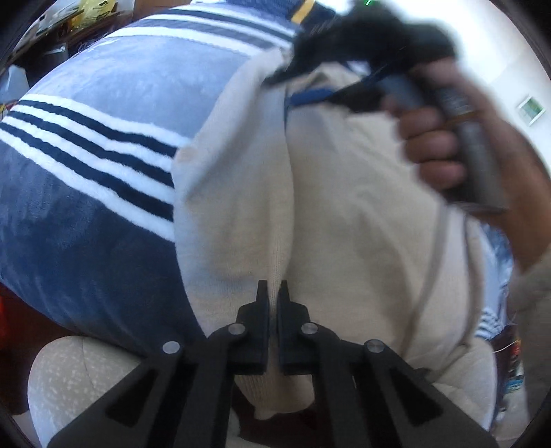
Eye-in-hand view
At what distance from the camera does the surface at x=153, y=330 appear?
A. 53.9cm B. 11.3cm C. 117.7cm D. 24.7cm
B. 11.3cm
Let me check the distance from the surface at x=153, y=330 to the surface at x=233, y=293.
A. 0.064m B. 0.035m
A. 0.064m
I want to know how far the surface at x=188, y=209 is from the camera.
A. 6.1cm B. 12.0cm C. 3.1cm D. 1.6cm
B. 12.0cm
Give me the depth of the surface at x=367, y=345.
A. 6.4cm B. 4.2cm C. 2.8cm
A. 6.4cm
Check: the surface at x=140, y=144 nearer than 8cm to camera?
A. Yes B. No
B. No
